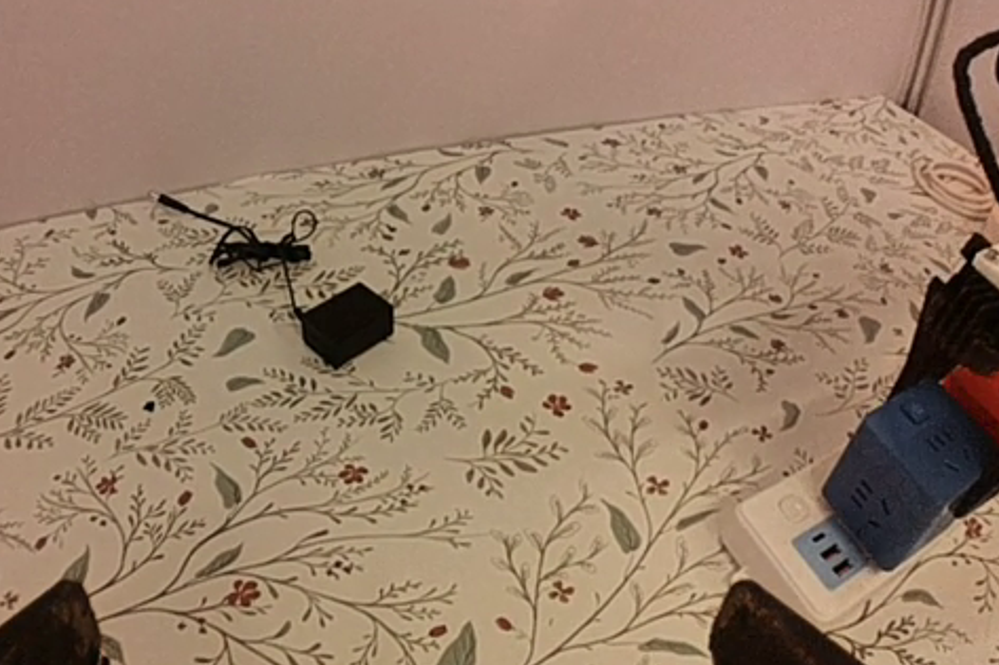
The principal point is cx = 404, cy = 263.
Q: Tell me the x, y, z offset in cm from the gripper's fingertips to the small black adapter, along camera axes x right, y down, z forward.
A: (-3.0, -1.9, 35.4)
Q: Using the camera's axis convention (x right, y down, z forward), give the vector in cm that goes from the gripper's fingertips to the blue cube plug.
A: (22.9, 3.1, 16.4)
